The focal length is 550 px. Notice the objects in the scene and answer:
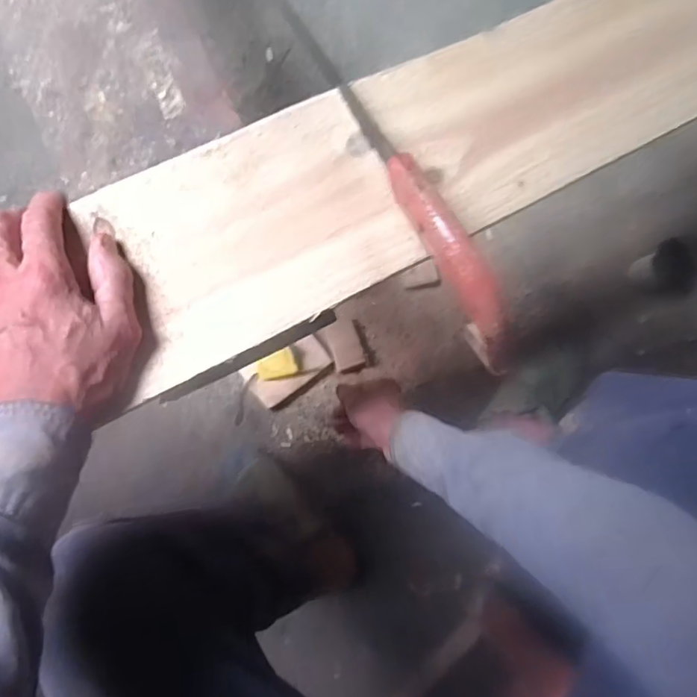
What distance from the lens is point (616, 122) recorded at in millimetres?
408

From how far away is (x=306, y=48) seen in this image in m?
0.919

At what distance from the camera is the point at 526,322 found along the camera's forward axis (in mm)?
900

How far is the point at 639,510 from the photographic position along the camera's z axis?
383 millimetres

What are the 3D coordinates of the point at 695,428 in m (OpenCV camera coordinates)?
(0.277, 0.064, 0.442)

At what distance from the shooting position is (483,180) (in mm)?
395

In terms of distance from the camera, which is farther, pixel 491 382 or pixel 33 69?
pixel 491 382

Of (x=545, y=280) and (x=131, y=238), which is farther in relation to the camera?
(x=545, y=280)

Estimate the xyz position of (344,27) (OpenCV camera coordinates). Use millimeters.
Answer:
(-7, -537, 926)

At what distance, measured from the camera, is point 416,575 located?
2.636 feet

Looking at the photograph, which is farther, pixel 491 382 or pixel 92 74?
pixel 491 382

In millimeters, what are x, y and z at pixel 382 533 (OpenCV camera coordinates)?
(51, 275, 825)

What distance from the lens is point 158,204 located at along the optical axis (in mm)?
364

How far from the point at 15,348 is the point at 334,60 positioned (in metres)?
0.802

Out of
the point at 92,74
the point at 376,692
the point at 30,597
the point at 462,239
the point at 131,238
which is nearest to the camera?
the point at 30,597

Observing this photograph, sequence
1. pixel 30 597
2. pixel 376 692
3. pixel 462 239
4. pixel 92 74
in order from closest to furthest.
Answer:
pixel 30 597 < pixel 462 239 < pixel 92 74 < pixel 376 692

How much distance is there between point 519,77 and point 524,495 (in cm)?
32.0

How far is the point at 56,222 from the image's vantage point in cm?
33.9

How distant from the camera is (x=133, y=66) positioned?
40.0 centimetres

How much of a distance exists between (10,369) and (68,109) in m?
0.199

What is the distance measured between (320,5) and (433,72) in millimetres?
658

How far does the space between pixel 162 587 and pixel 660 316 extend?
795 millimetres

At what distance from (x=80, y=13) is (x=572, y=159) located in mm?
371
